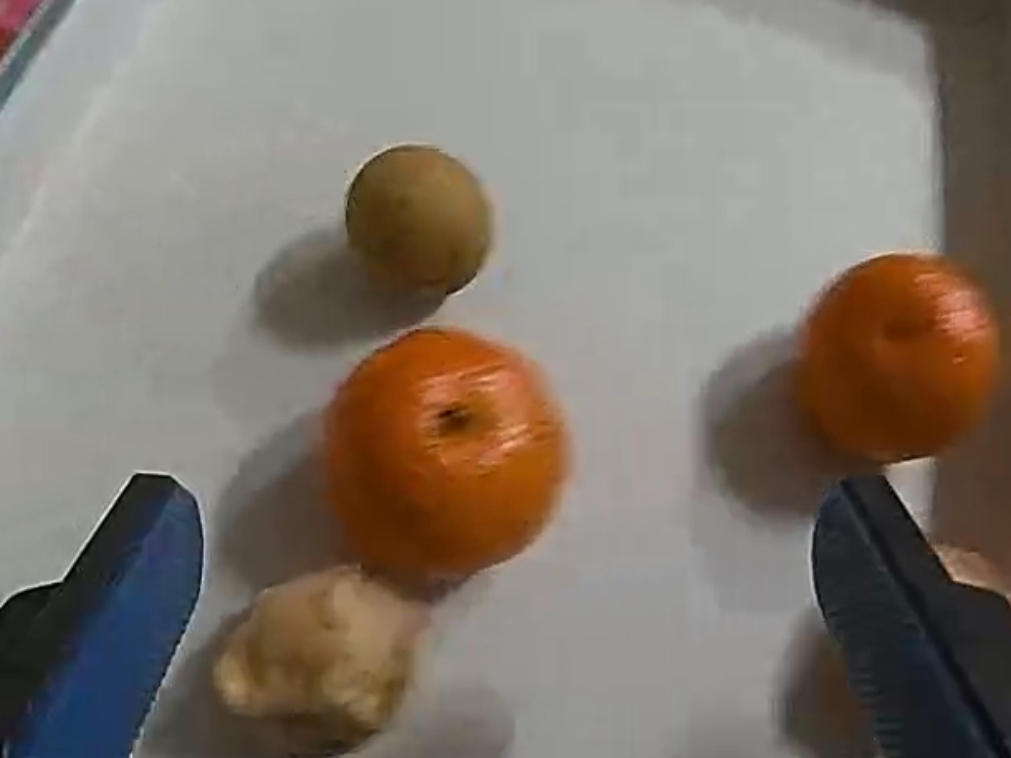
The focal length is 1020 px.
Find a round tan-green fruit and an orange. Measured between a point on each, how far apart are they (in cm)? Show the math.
Round tan-green fruit: at (414, 207), depth ≈ 16.8 cm
Orange: at (442, 431), depth ≈ 14.3 cm
Gap in the image plane ≈ 3.3 cm
Depth gap = 16.8 − 14.3 = 2.5 cm
Straight-line distance = √(gap in the image plane² + depth gap²) = √(3.3² + 2.5²) = 4.1 cm
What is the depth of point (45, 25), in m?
0.180
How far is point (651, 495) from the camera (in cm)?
17.3
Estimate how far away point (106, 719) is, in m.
0.084
